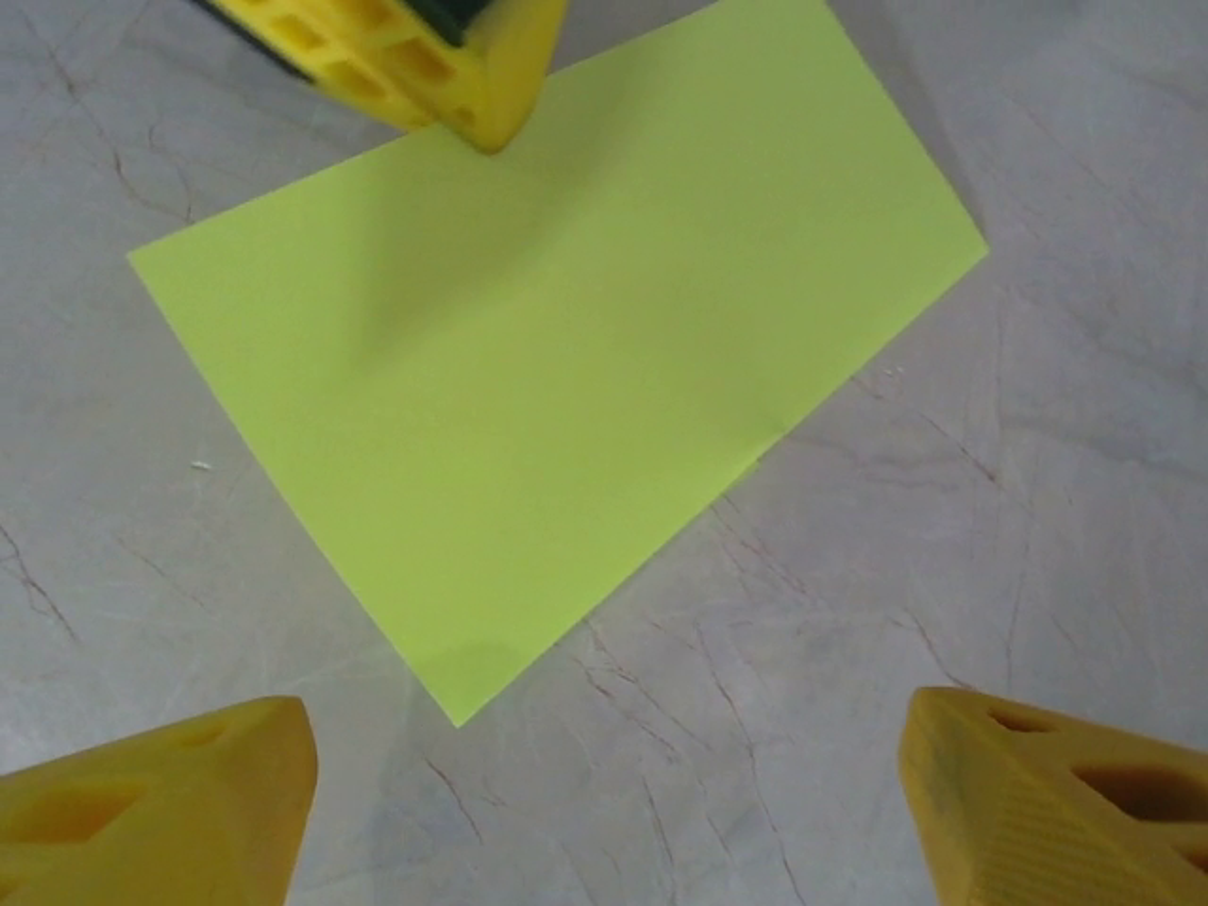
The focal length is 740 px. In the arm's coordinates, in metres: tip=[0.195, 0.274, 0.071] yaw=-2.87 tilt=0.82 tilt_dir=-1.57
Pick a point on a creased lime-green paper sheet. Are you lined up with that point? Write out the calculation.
Creased lime-green paper sheet: at (501, 367)
Where the gripper would land if lowered vertically: (524, 724)
Offset right in the image: about -0.009 m
Offset up in the image: about 0.071 m
Image right, in the arm's axes = (cos(yaw), sin(yaw)) = (cos(-2.87), sin(-2.87)) = (-0.963, -0.268)
Image up, in the arm's axes = (-sin(yaw), cos(yaw)) = (0.268, -0.963)
Move = offset right * image right + offset up * image up = -0.009 * (-0.963, -0.268) + 0.071 * (0.268, -0.963) = (0.028, -0.066) m
Target = tip + move = (0.195, 0.274) + (0.028, -0.066) = (0.223, 0.208) m
Length of the move = sqrt(0.028^2 + (-0.066)^2) = 0.072 m
Lined up (within 0.02 m)? 0.072 >= 0.02, so no
